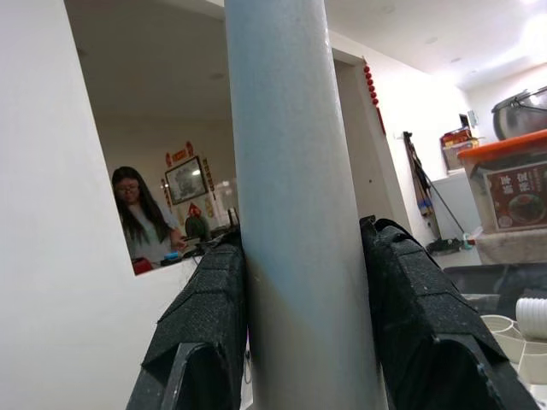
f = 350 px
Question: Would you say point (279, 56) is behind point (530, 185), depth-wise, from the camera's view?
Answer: no

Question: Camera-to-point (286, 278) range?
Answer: 8.0 centimetres

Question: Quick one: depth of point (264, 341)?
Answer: 8.2 centimetres

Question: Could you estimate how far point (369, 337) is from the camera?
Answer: 8.1 centimetres

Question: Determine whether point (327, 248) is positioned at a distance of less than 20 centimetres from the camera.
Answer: yes

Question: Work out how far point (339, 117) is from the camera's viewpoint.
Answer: 9.4 centimetres

